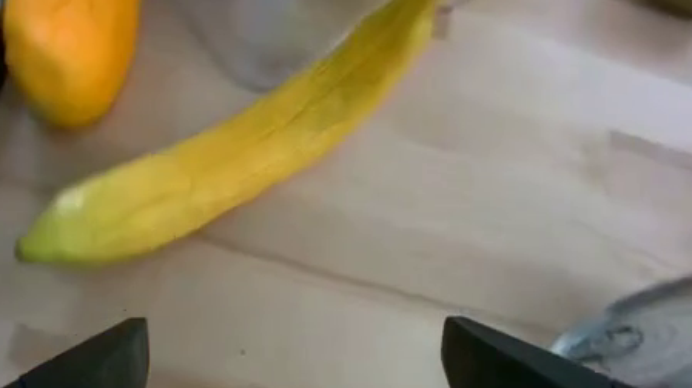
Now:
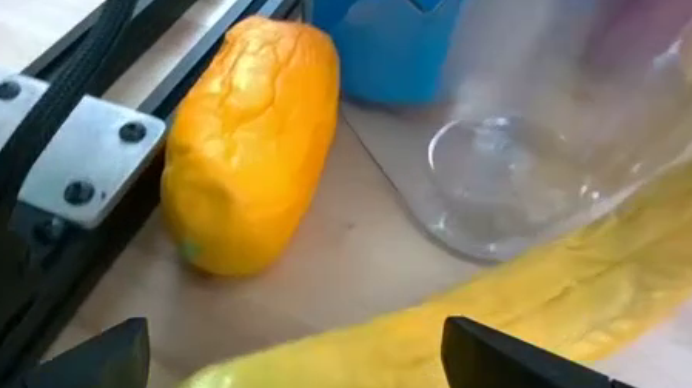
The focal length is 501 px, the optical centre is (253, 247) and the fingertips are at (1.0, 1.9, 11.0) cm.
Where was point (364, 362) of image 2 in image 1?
[170, 173]
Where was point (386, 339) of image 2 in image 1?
[185, 156]
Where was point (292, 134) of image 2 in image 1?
[100, 8]
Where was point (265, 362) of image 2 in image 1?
[104, 181]
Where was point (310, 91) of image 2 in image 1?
out of view
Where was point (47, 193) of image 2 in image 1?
out of view
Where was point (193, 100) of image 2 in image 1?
out of view
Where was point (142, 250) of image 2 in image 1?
[6, 109]
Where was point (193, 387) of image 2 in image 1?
[58, 203]
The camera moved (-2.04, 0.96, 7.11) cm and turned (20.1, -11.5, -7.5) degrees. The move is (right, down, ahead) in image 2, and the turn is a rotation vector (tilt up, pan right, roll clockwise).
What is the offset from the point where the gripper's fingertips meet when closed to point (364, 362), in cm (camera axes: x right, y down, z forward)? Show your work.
Same point in image 1: (170, 173)
Lens distortion: small
Without the rotation = (170, 173) rotated by (-20.1, 11.5, 7.5) degrees = (270, 347)
Parallax in x = 270 − 364 = -94 px
Pixels from centre = 270 − 253 = 17 px
Depth = (focal length × move right − pixels from centre × move ahead) / parallax = (501 × (-2.04) − 17 × 7.11) / (-94) = (-1022.04 − 120.87) / (-94) = -1142.91 / (-94) = 12.2 cm
Right of the camera = (x − centre x) × depth / focal length = (364 − 253) × 12.2 / 501 = 2.7 cm
Down from the camera = (y − centre y) × depth / focal length = (362 − 247) × 12.2 / 501 = 2.8 cm
From the fingertips = (right, down, depth) − fingertips = (2.7, 2.8, 12.2) − (1.0, 1.9, 11.0) = (1.7, 0.9, 1.2) cm
Would the fingertips close on that exact spot? maybe
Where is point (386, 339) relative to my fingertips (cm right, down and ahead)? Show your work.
Same point in image 1: (185, 156)
Lens distortion: small
Without the rotation = (185, 156) rotated by (-20.1, 11.5, 7.5) degrees = (288, 332)
Parallax in x = 288 − 386 = -98 px
Pixels from centre = 288 − 253 = 35 px
Depth = (focal length × move right − pixels from centre × move ahead) / parallax = (501 × (-2.04) − 35 × 7.11) / (-98) = (-1022.04 − 248.85) / (-98) = -1270.89 / (-98) = 13.0 cm
Right of the camera = (x − centre x) × depth / focal length = (386 − 253) × 13.0 / 501 = 3.5 cm
Down from the camera = (y − centre y) × depth / focal length = (339 − 247) × 13.0 / 501 = 2.4 cm
From the fingertips = (right, down, depth) − fingertips = (3.5, 2.4, 13.0) − (1.0, 1.9, 11.0) = (2.5, 0.5, 2.0) cm
Would the fingertips close on that exact spot? no
